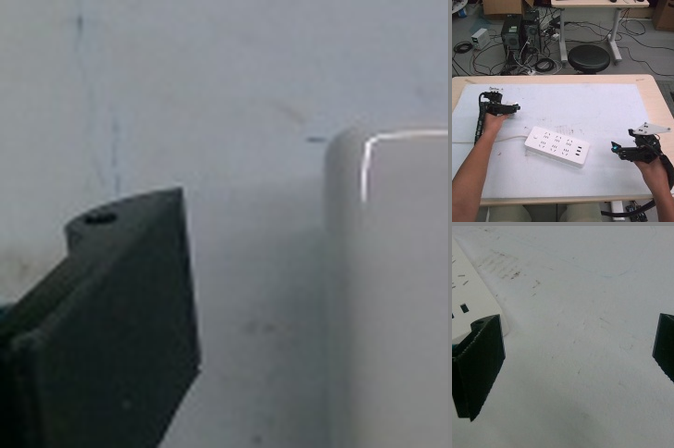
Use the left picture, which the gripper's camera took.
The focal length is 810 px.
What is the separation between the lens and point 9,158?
0.480 ft

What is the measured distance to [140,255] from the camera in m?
0.094

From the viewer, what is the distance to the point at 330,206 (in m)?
0.109

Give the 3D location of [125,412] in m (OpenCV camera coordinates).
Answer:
(-0.009, 0.019, 0.088)

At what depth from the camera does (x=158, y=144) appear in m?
0.145

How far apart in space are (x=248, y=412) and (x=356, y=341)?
0.030m

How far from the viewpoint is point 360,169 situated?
0.352 feet

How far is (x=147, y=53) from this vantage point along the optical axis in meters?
0.155

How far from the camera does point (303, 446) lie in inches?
4.59

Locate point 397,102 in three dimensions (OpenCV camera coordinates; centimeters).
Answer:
(3.1, -2.2, 14.4)

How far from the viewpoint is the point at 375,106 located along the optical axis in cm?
14.4

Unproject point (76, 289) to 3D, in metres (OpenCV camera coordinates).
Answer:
(-0.013, 0.006, 0.081)

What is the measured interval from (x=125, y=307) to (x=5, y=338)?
1.8cm

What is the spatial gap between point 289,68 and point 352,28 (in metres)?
0.016

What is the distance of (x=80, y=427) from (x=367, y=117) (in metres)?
0.084

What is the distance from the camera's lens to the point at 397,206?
104 mm
